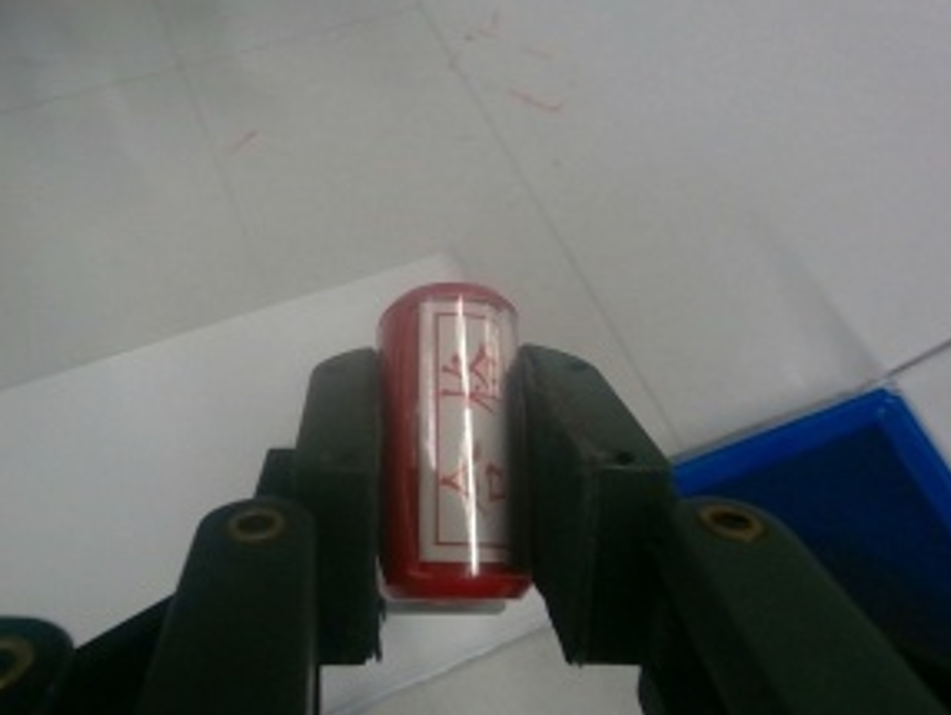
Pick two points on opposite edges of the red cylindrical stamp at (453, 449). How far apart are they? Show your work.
Real size ≈ 4.0 cm
Opposite edges: (451, 284), (455, 596)
Apparent size = √((455 - 451)² + (596 - 284)²) = 312 px
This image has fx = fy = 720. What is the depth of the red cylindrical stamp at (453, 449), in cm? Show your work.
Depth = focal length · real size / apparent size = 720 · 4.0 / 312 = 9.2 cm
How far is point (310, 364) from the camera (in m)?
0.203
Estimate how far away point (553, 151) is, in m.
0.241
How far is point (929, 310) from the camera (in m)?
0.219
